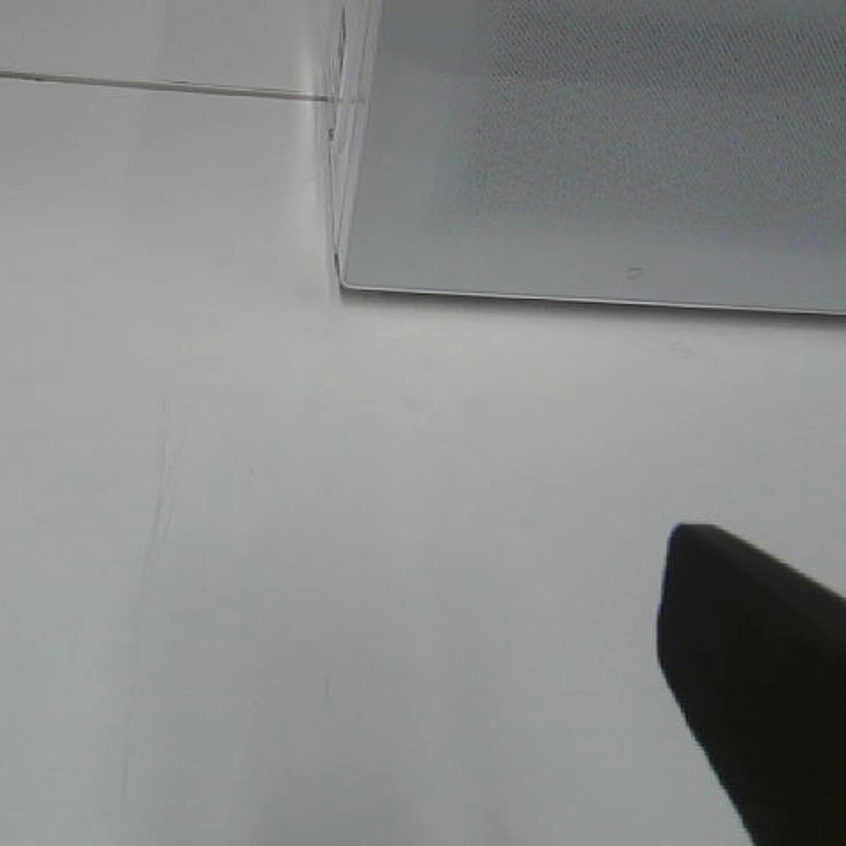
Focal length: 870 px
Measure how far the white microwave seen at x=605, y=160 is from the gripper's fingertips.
40 cm
